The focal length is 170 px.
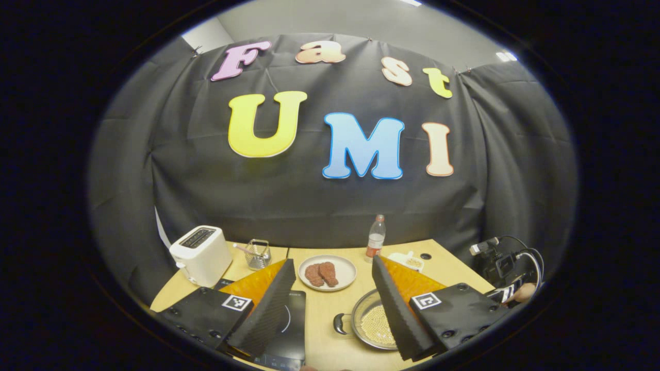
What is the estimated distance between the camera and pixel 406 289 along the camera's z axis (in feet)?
0.259

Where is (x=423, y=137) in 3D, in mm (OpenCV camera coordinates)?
(436, -258, 636)

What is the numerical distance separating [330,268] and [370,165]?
0.483 metres

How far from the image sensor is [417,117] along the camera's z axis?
0.627 meters

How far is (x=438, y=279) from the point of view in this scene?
1.357ft

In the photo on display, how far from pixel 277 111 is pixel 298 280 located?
0.737 meters

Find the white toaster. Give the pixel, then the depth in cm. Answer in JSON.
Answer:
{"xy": [198, 255], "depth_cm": 32.7}

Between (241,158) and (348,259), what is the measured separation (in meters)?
0.642

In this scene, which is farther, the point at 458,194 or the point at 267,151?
the point at 458,194

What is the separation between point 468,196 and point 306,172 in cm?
91.3

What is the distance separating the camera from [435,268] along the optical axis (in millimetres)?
481

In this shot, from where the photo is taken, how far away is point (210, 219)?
641 millimetres

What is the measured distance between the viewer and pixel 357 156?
0.637 metres

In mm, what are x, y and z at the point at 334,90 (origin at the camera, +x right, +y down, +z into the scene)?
(28, -467, 591)

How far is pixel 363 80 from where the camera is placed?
591mm

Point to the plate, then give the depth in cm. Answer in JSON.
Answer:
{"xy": [330, 272], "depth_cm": 50.6}

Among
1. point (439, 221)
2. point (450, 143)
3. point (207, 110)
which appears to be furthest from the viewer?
point (439, 221)

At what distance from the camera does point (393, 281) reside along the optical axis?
0.304 feet

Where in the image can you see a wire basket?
[258, 253]

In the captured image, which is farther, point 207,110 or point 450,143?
point 450,143
